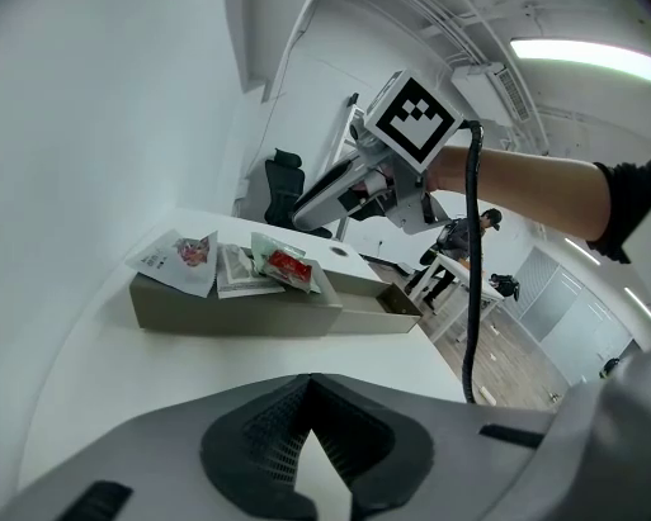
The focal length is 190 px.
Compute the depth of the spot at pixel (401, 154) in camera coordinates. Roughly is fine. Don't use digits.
Fifteen centimetres.

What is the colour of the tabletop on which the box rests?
White

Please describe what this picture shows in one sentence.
A wide-angle view over a gripper shows a white table with several packets resting on a grey box, while a person's arm holds another gripper device bearing a marker cube in a white-walled room.

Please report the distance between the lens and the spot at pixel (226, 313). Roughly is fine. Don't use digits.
Nineteen centimetres.

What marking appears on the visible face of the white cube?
A black-and-white square fiducial pattern

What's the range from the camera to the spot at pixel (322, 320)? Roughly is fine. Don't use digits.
Twenty-five centimetres.

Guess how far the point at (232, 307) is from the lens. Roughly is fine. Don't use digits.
Nineteen centimetres.

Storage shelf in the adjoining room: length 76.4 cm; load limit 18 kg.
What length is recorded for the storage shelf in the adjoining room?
76.4 cm

